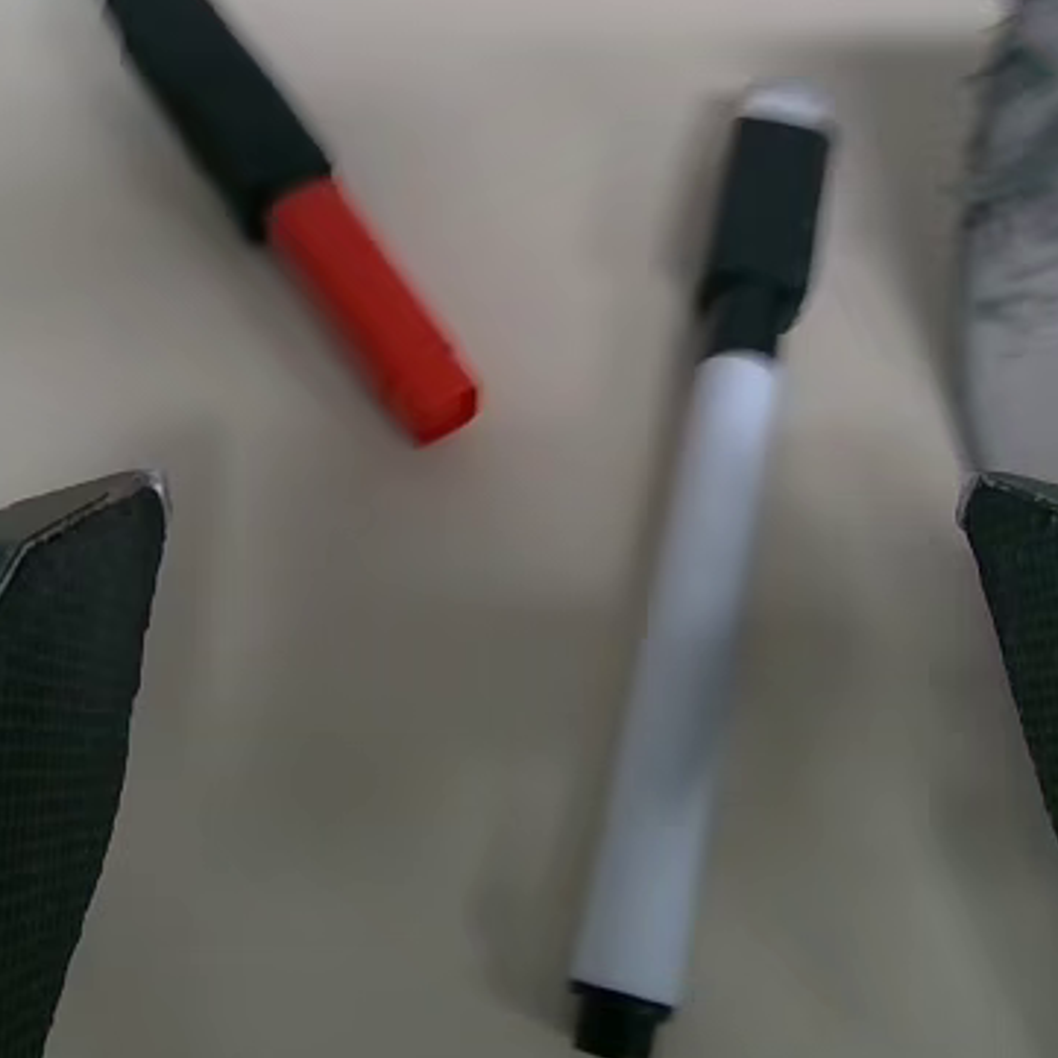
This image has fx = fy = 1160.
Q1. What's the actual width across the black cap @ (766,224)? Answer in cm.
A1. It measures about 1 centimeter.

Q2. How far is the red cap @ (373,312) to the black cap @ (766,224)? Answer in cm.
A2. 5 centimeters or so.

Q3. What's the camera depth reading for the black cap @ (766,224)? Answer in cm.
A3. Roughly 13 centimeters.

